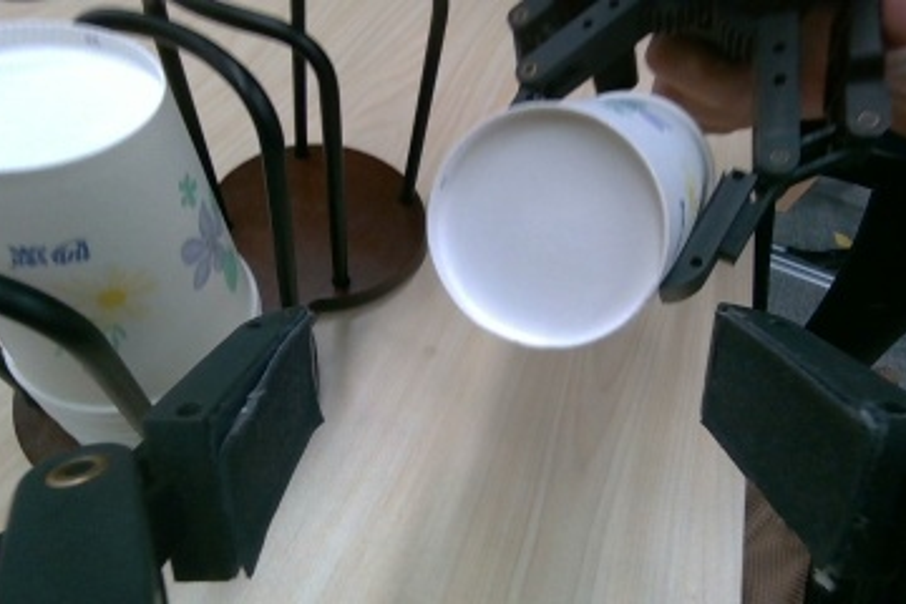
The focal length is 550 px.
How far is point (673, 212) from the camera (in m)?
0.111
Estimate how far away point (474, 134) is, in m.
0.118
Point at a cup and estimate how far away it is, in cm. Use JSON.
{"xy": [570, 190], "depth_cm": 11.3}
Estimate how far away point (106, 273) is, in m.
0.121
